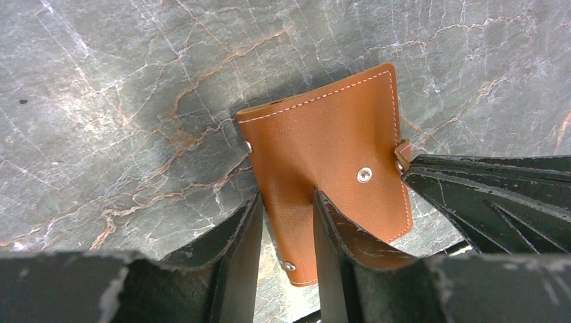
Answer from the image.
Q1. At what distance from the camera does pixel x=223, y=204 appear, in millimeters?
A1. 146 mm

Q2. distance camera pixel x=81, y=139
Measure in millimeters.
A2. 115 mm

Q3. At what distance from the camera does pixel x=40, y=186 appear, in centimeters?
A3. 11 cm

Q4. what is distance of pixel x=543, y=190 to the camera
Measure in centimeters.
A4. 10 cm

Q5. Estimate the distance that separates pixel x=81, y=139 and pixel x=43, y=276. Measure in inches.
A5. 4 in

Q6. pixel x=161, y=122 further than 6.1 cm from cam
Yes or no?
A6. Yes

